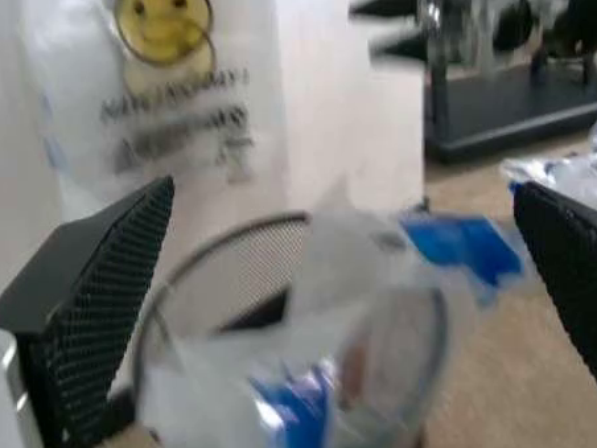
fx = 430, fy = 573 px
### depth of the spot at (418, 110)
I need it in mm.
approximately 849 millimetres

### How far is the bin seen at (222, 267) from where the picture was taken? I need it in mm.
approximately 412 millimetres

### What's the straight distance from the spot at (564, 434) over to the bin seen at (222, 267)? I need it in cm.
approximately 45.7 centimetres

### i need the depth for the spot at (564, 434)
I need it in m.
approximately 0.536 metres

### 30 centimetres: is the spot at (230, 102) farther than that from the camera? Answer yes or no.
yes

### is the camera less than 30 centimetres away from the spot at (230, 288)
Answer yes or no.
no

